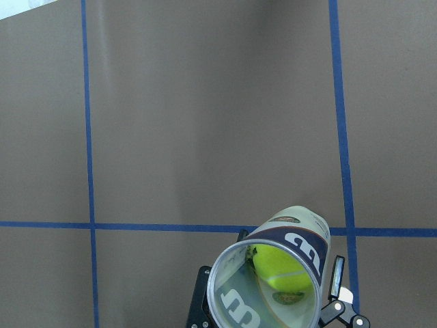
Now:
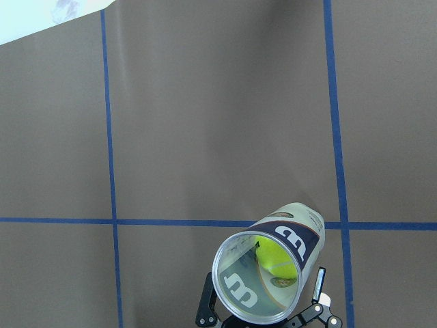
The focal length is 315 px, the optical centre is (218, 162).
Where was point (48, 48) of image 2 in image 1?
[22, 33]
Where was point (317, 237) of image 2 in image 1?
[326, 245]
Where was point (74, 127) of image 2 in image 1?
[49, 121]
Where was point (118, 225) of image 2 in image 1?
[96, 230]
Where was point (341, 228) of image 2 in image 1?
[347, 234]
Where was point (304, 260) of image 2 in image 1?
[320, 274]
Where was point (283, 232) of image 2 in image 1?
[293, 240]
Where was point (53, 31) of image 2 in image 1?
[28, 14]
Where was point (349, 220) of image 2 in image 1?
[356, 225]
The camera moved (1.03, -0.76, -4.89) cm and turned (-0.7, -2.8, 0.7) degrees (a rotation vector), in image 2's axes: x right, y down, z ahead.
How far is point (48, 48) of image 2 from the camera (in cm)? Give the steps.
In image 1: (22, 33)
Lens distortion: small
With the camera's turn undone = (22, 33) rotated by (0.7, 2.8, -0.7) degrees = (40, 35)
Disparity in y = 35 - 48 = -13 px
Pixels from centre = 35 - 162 = -127 px
Depth = (focal length * move down - pixels from centre * move ahead) / disparity = (315 * (-0.76) - (-127) * (-4.89)) / (-13) = (-239.4 - 621.03) / (-13) = -860.43 / (-13) = 66.2 cm
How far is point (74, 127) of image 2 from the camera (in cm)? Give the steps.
In image 1: (49, 121)
Lens distortion: small
With the camera's turn undone = (49, 121) rotated by (0.7, 2.8, -0.7) degrees = (68, 120)
Disparity in y = 120 - 127 = -7 px, too small to triangulate
Depth ~ 63.1 cm
